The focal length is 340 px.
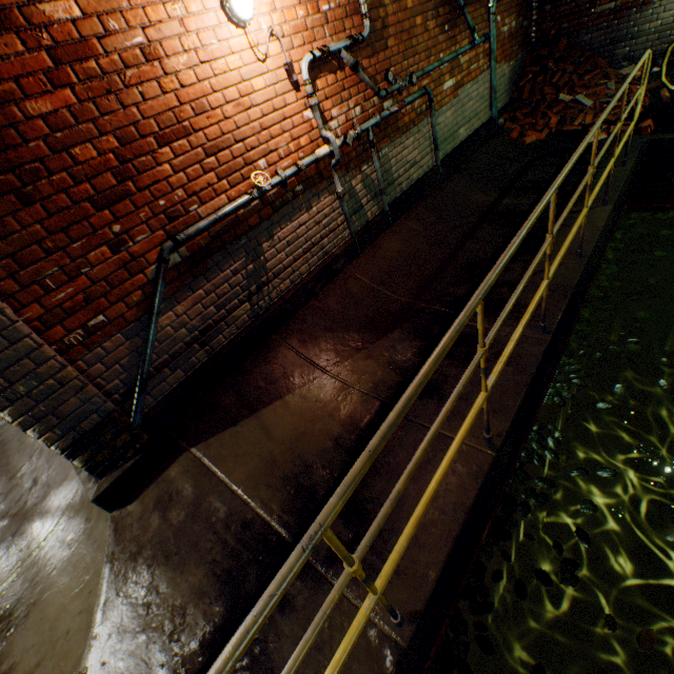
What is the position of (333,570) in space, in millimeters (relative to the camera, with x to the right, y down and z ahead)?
(-23, 1472, 2127)

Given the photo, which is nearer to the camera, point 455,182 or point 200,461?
point 200,461

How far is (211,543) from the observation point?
2.35 metres

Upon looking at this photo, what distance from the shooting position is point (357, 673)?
1.74m

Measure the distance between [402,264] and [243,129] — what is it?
2232 mm

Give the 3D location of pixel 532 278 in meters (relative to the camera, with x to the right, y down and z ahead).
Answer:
(2.10, -0.63, 3.62)

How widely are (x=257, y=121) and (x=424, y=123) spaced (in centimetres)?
294

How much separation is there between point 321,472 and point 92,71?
3.04 meters

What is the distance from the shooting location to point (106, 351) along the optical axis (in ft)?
8.15

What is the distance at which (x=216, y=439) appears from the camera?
112 inches

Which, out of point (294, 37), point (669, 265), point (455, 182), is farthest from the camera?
point (669, 265)

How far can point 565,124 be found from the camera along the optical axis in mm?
6234

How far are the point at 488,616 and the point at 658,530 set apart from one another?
3495mm

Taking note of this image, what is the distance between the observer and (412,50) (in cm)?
427

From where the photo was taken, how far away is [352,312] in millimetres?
3691

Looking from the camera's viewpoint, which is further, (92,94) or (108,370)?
(108,370)

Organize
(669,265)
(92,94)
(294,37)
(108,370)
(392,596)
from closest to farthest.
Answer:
(392,596)
(92,94)
(108,370)
(294,37)
(669,265)

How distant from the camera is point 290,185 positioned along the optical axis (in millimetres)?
3355

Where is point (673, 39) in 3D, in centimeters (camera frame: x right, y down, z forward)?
(587, -519, 588)

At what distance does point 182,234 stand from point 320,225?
160 centimetres

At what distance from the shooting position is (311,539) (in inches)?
40.3

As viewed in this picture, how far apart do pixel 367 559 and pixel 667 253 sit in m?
7.52
